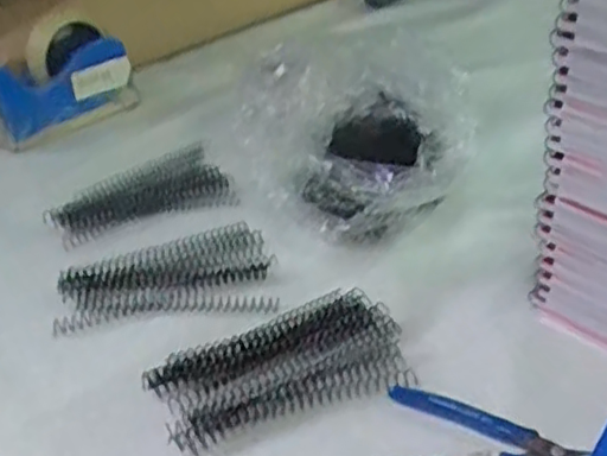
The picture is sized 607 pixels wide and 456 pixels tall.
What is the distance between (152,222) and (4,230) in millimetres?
191

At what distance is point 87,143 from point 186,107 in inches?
5.36

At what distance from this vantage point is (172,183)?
702mm

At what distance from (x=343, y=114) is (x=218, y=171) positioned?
13.0 centimetres

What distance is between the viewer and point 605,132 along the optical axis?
0.460 meters

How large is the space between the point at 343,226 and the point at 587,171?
0.622 ft

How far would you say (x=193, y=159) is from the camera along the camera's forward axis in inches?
29.02

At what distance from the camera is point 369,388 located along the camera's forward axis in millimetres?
490

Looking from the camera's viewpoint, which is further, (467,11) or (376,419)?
(467,11)

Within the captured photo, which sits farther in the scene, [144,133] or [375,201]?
[144,133]

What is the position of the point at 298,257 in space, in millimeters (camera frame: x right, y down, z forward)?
(-4, 23, 610)

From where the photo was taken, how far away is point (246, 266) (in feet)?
1.986

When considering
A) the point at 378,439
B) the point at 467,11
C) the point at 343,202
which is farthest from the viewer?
the point at 467,11

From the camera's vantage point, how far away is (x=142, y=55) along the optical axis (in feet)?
3.071

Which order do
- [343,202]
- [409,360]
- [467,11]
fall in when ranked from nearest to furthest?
[409,360], [343,202], [467,11]

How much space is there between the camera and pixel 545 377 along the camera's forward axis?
514 millimetres

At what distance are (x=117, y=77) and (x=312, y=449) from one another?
21.53 inches

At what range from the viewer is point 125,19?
91.2 centimetres

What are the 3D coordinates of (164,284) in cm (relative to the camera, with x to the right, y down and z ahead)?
(-10.8, 4.4, 58.7)

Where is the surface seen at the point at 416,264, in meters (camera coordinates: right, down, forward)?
(0.091, 0.029, 0.609)

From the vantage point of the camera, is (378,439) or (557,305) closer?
(378,439)

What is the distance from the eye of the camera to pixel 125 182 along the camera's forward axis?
0.702 m

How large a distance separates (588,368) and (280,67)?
1.094 feet
